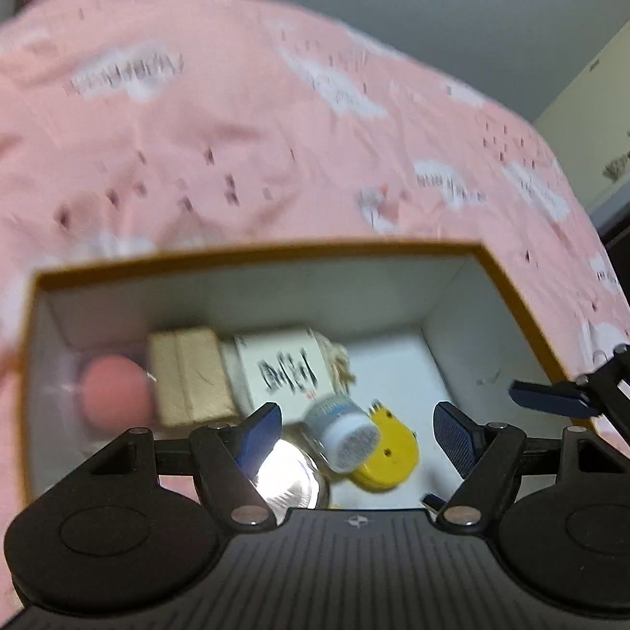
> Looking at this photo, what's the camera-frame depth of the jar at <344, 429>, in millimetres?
About 203 millimetres.
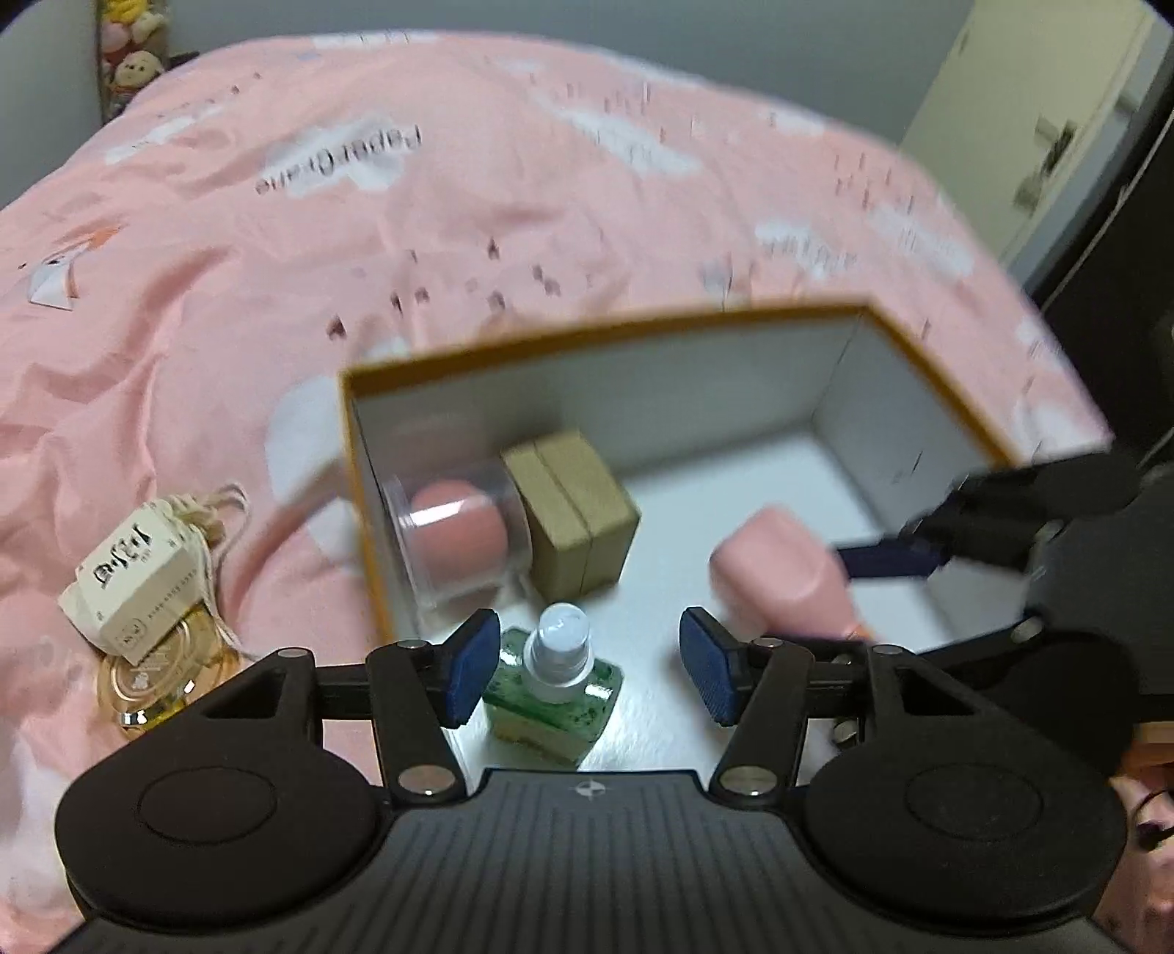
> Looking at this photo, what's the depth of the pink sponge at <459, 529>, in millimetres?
About 240 millimetres.
